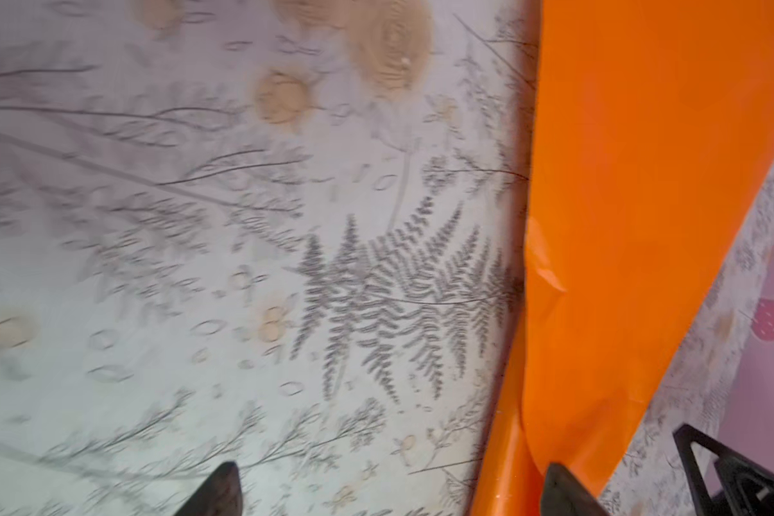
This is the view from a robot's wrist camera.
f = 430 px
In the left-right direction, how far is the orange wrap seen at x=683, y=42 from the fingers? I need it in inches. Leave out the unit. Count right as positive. 6.9
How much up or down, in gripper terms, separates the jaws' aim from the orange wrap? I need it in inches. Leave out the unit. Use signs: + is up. 2.8
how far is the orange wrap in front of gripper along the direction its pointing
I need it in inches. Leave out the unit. 8.3
